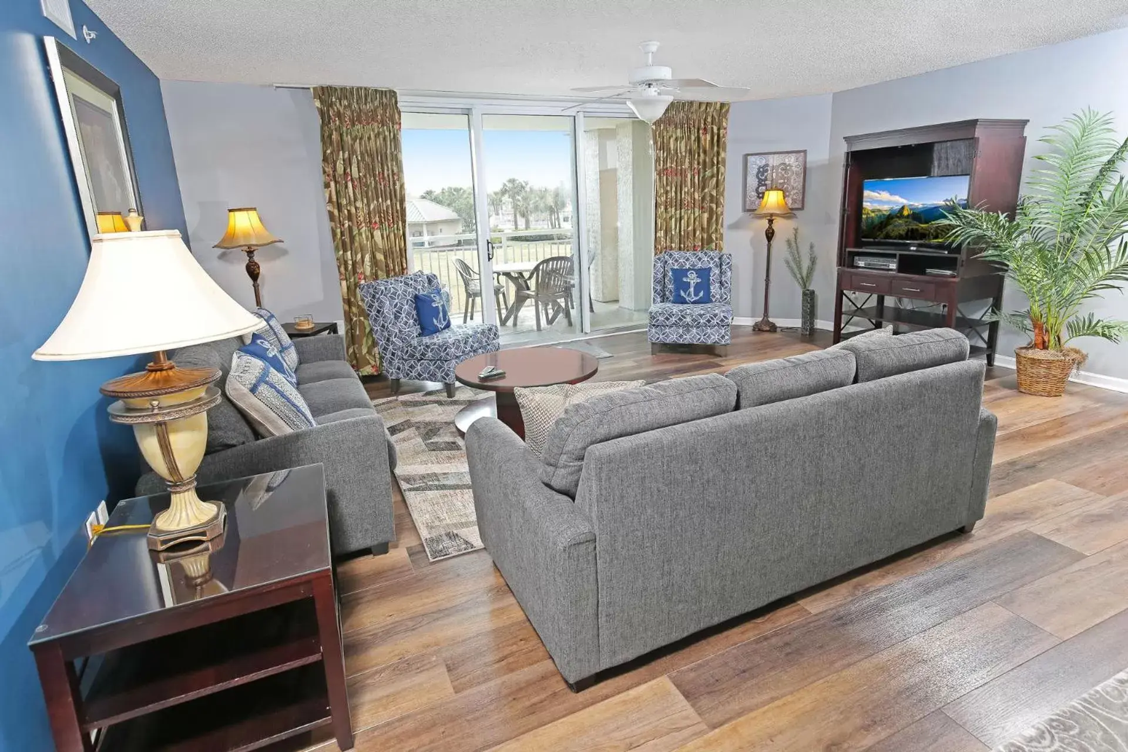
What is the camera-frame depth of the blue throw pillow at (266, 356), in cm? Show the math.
Edges: (239, 349), (297, 386)
Real span parallel to the image plane ≈ 32.1 cm
Apparent span = √((297 - 239)² + (386 - 349)²) = 69 px
Focal length ≈ 630 px
Depth = focal length · real span / apparent span = 630 · 32.1 / 69 = 293.1 cm
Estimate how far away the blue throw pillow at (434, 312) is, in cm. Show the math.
Edges: (429, 291), (436, 333)
Real span parallel to the image plane ≈ 33.8 cm
Apparent span = √((436 - 429)² + (333 - 291)²) = 43 px
Depth = focal length · real span / apparent span = 630 · 33.8 / 43 = 495.2 cm
